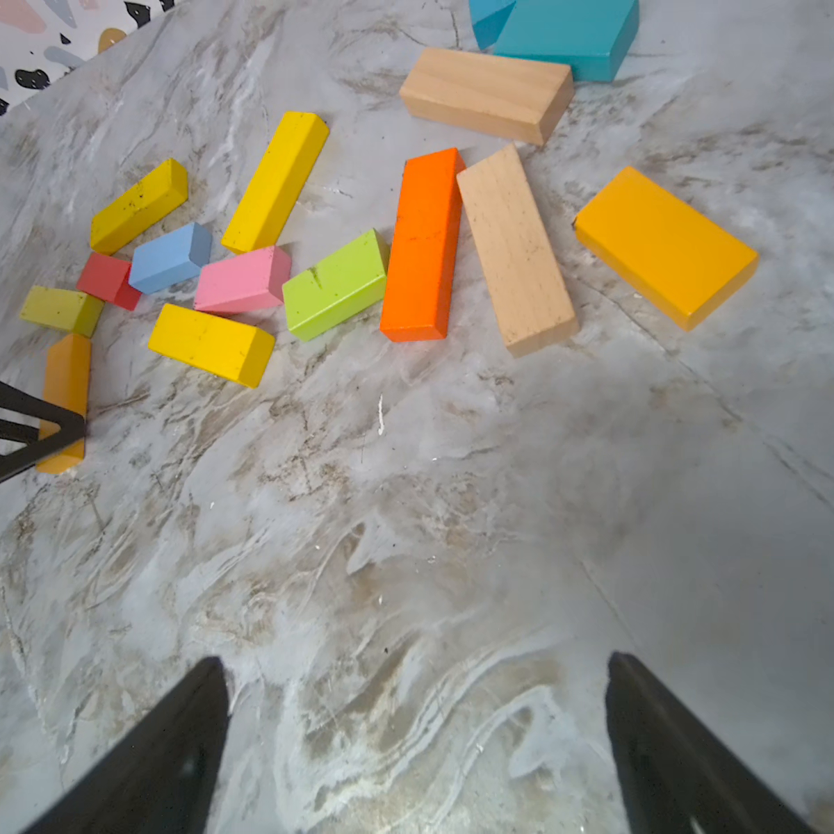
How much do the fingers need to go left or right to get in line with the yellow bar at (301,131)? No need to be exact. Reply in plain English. Centering the tool tip on the yellow bar at (301,131) calls for a sideways translation of 7 cm to the left.
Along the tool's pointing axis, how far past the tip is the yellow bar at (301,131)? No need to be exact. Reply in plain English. Depth-wise, along the approach, the yellow bar at (301,131) lies in front of the fingers by 26 cm.
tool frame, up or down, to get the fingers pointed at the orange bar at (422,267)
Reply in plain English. For pointing at the orange bar at (422,267), the required vertical shift in the gripper's own frame is up.
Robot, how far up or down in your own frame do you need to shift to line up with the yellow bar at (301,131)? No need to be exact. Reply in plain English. Looking through the wrist camera, the vertical separation between the gripper's forward line and the yellow bar at (301,131) is 10 cm up.
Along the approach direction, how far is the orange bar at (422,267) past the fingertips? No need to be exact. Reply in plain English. Only counting the approach direction, the orange bar at (422,267) is forward of the fingertip plane by 16 cm.
